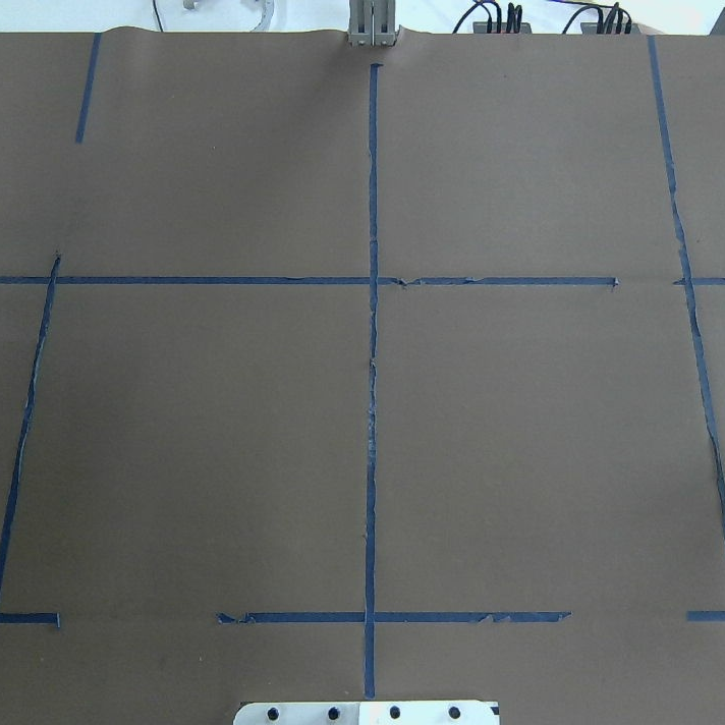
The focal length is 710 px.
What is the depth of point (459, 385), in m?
0.850
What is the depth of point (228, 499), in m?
0.796
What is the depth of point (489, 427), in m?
0.830
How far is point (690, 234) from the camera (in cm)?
92.5
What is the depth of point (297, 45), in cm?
102.6
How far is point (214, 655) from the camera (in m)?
0.740
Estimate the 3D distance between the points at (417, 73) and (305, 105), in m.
0.167
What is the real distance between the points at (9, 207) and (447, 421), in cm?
63.4
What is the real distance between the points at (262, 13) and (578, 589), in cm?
100.3
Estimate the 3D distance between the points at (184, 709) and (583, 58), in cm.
97.6
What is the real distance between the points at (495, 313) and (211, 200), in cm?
39.8
